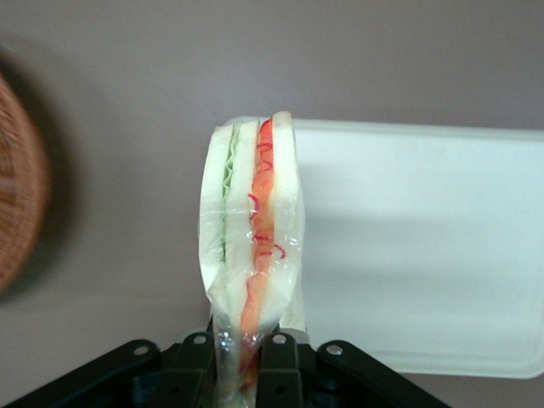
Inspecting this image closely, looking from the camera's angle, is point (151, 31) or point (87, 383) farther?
point (151, 31)

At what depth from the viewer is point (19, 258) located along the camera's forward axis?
11.88 inches

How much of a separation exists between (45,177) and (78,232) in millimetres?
81

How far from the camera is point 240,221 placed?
0.444 ft

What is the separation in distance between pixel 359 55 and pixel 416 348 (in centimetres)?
32.0

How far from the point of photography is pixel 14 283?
1.199 ft

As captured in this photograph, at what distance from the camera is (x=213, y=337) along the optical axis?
0.120m

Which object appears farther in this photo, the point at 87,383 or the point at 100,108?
the point at 100,108

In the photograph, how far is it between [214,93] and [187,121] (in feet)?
0.132

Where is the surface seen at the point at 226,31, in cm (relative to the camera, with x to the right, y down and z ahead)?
(-4.7, -17.4, 32.2)

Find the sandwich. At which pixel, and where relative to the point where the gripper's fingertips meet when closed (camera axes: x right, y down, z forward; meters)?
(252, 246), offset (0.003, -0.037, -0.031)

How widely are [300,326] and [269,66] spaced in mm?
252

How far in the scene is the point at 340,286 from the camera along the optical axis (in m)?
0.360

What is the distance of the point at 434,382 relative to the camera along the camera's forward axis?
0.377 meters

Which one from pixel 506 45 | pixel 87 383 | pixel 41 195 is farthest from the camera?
pixel 506 45

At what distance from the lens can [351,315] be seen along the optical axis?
365 millimetres

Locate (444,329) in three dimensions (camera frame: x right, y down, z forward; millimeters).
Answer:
(189, 135, 365)

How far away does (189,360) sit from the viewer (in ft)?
0.342
